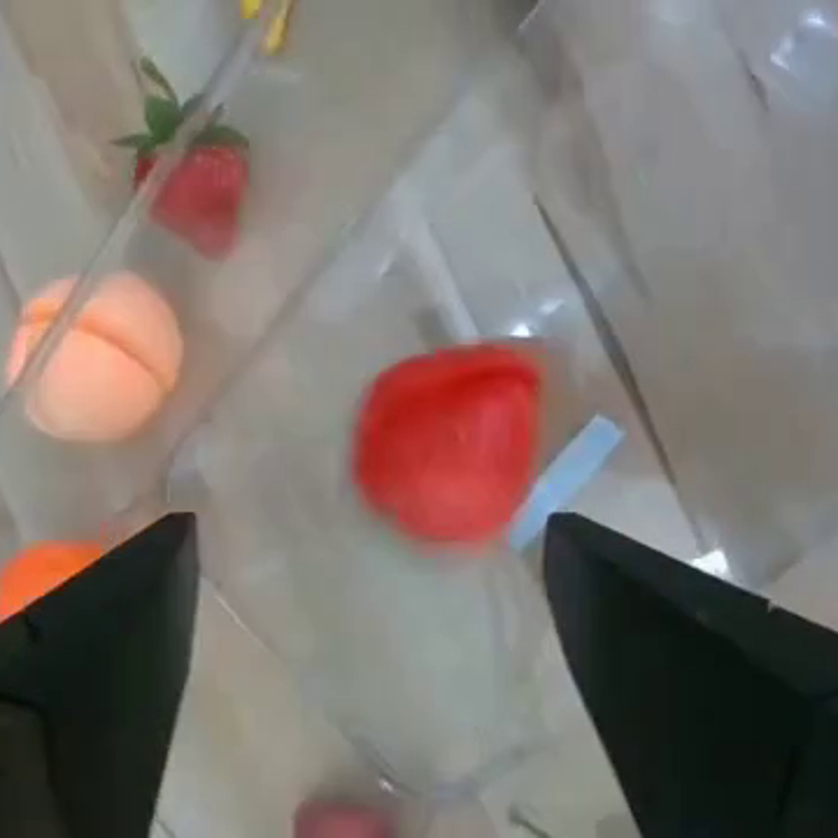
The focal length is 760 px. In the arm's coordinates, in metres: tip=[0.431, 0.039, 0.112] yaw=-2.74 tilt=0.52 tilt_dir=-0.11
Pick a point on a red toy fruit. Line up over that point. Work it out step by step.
Red toy fruit: pixel (448, 443)
Where the gripper would land: (519, 459)
Error right in the image ≈ -0.015 m
Error up in the image ≈ 0.004 m
Image right, in the arm's axes = (cos(yaw), sin(yaw)) = (cos(-2.74), sin(-2.74)) = (-0.920, -0.391)
Image up, in the arm's axes = (-sin(yaw), cos(yaw)) = (0.391, -0.920)
Move = error right × image right + error up × image up = -0.015 × (-0.920, -0.391) + 0.004 × (0.391, -0.920) = (0.015, 0.002) m
New position = tip + move = (0.431, 0.039) + (0.015, 0.002) = (0.446, 0.041) m
Distance to move = √(0.015² + 0.002²) = 0.015 m
Lined up already (within 0.02 m)? 0.015 < 0.02, so yes
